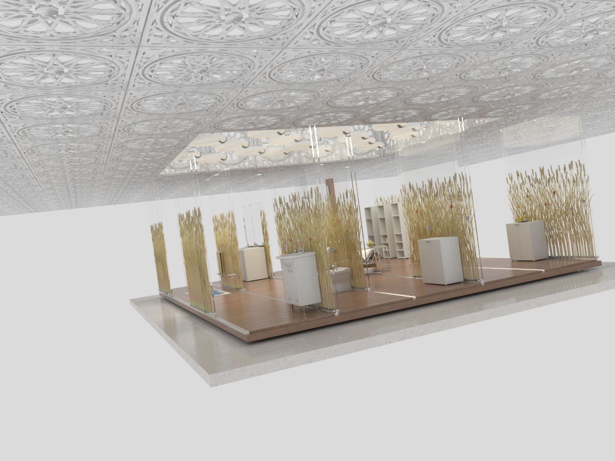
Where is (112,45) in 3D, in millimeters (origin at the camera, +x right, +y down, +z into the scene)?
(-1505, -1422, 4101)

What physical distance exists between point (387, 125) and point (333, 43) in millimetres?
6252

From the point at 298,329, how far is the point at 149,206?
25.4 ft

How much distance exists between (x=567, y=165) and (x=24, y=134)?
8536 millimetres

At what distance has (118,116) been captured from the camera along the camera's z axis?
6341 millimetres

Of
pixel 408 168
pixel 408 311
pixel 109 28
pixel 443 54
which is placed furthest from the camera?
pixel 408 168

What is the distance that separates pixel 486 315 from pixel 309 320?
2.29 m

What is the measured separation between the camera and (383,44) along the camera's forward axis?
4938 mm

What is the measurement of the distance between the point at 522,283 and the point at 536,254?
1584mm

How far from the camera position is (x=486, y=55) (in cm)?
577

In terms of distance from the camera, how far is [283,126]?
832 cm

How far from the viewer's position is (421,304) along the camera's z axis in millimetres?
7849

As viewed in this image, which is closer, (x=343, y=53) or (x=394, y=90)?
(x=343, y=53)

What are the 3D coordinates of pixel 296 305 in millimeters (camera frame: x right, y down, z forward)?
(-172, 1164, 8228)

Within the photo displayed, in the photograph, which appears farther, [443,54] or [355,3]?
[443,54]

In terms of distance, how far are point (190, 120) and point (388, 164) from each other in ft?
27.6

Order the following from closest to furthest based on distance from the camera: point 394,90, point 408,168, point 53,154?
point 394,90 → point 53,154 → point 408,168

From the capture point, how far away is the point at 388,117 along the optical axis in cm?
874

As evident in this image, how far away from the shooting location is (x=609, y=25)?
17.3ft

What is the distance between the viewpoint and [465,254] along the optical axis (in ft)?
27.2

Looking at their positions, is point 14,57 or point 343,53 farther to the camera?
point 343,53

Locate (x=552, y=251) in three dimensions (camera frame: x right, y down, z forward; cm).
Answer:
(454, 40, 988)

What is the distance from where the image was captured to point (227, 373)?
5.52m
